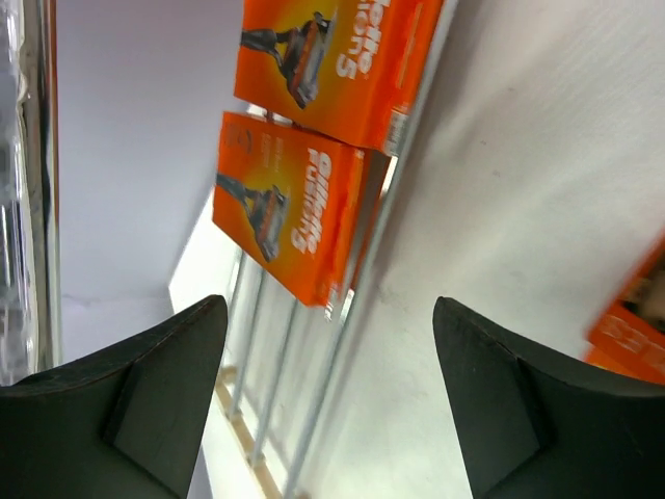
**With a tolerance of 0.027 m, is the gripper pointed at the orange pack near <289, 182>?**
no

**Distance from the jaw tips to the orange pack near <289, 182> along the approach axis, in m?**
The orange pack near <289, 182>: 0.120 m.

